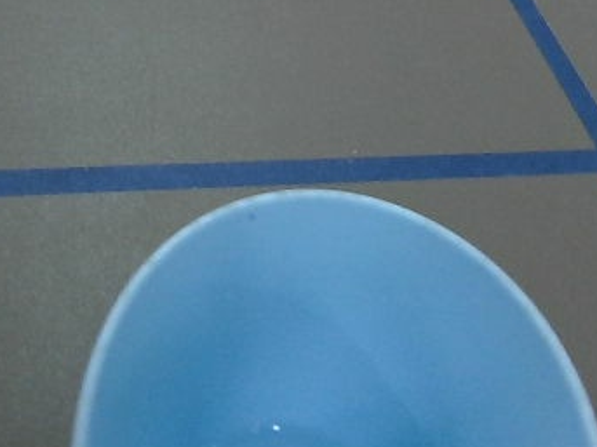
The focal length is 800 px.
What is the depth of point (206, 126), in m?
0.27
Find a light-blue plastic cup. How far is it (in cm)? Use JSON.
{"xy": [317, 362], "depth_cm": 17.5}
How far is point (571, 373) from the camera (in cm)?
13.3
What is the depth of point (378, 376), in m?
0.17
